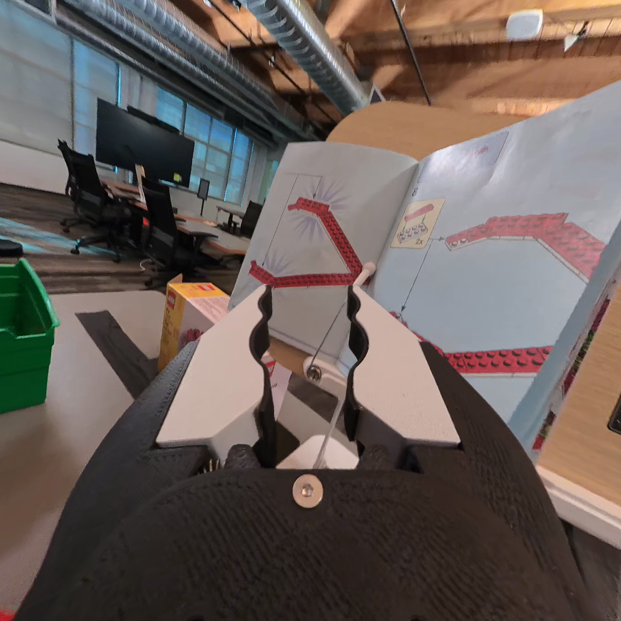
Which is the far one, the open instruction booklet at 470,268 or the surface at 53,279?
the surface at 53,279
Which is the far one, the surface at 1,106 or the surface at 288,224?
the surface at 1,106
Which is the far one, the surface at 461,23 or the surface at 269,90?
the surface at 269,90
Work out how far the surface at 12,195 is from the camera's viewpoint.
432 cm
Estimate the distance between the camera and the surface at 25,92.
460 cm
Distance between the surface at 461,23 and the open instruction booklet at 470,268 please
369 cm
